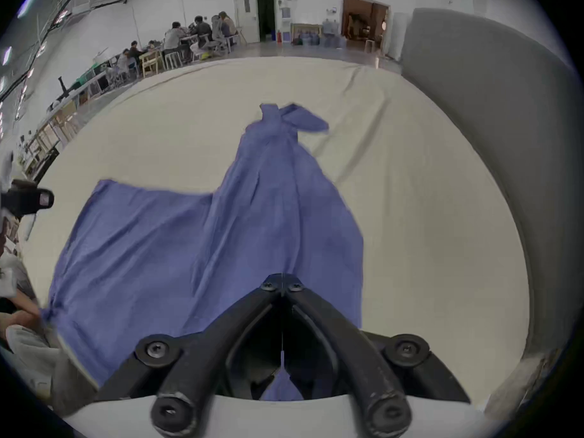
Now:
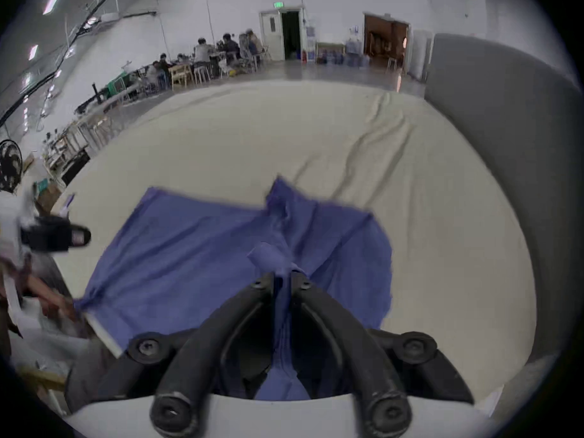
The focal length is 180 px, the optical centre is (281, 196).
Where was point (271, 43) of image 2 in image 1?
[245, 24]
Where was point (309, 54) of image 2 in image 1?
[285, 35]
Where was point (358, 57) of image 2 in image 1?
[335, 37]
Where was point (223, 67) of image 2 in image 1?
[194, 51]
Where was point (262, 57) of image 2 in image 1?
[235, 39]
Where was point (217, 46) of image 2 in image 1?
[189, 29]
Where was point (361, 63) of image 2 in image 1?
[338, 43]
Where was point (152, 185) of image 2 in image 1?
[103, 176]
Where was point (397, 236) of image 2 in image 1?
[372, 222]
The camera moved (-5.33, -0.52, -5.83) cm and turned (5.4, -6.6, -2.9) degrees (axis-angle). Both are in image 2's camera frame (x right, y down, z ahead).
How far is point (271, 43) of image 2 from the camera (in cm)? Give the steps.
Same point in image 1: (245, 24)
Lens distortion: too large to triangulate
Depth ≈ 496.0 cm
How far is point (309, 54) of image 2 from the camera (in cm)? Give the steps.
Same point in image 1: (285, 35)
Lens distortion: too large to triangulate
Depth ≈ 485.0 cm
